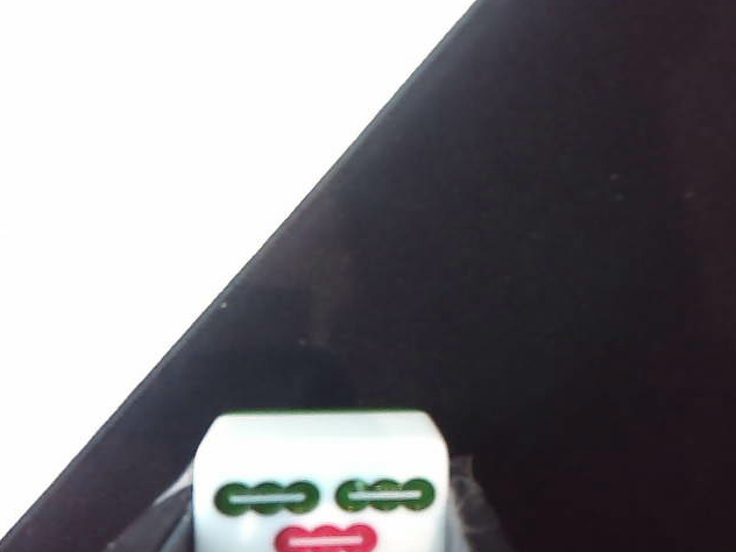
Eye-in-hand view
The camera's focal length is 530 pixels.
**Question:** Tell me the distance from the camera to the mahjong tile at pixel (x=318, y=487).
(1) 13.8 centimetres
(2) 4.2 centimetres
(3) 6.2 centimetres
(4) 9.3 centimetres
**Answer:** (4) 9.3 centimetres

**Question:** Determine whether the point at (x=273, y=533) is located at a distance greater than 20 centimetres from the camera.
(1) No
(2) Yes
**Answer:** (1) No

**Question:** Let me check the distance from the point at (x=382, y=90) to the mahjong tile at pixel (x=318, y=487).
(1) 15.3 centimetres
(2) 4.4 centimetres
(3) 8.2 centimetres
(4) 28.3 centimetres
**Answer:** (3) 8.2 centimetres

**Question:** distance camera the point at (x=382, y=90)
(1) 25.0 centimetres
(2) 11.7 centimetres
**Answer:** (2) 11.7 centimetres

